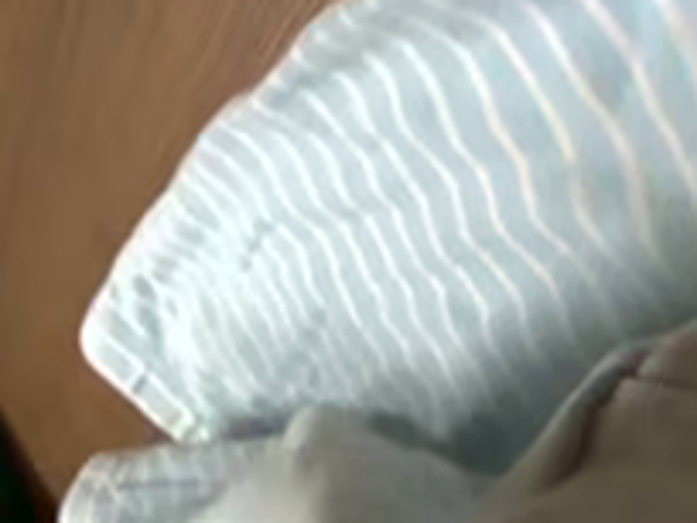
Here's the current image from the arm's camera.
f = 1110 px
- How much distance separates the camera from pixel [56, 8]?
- approximately 0.315 metres
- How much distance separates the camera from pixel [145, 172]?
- approximately 0.307 metres
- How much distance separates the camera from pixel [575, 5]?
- approximately 0.155 metres
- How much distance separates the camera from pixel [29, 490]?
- approximately 0.540 metres
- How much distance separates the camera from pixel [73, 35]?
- approximately 0.313 metres
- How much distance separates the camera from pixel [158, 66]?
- approximately 0.279 metres
